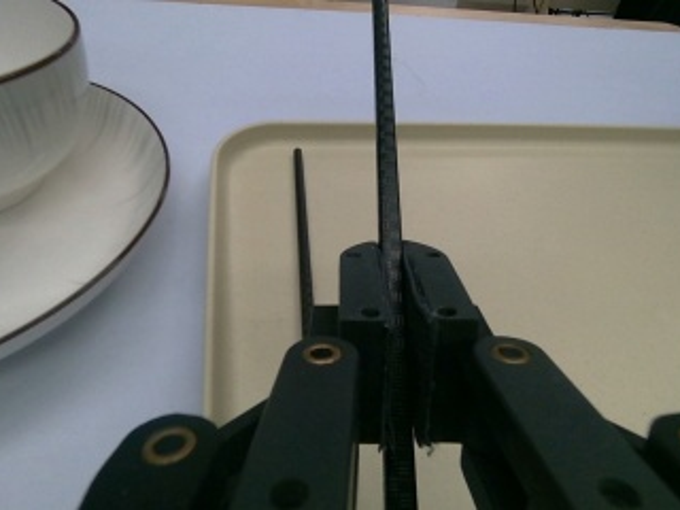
Along the optical axis, what's the offset from point (196, 487) to the black chopstick at (385, 128), in centimeters? A rough figure will do. Spell it out.
Eight centimetres

Looking at this photo, is point (351, 462) farther from the camera than point (404, 192)?
No

I need the depth offset of point (358, 26) relative to point (530, 270), please. In centimeters, please. A rough figure will do. Spell it out.
Twenty centimetres

What is the true 3D distance from point (222, 183) to the black chopstick at (385, 128), in centimeters? A rough figure will do. Spell it out.
Seventeen centimetres

Could you work out the distance between point (530, 270) and point (5, 440), in centimeters? A rough figure will do. Spell it out.
Twenty-four centimetres

Guess how far point (5, 440) is from the lens. In centimeters, please. A rough figure will do. Spell it out.
Eighteen centimetres

Estimate the true distance between point (196, 487) and point (358, 26). In centimeters, please. A rough figure will do. Spell it out.
Forty-four centimetres

Find the depth of point (222, 183). In centimeters, please. A rough figure will do. Spell it out.
Twenty-seven centimetres

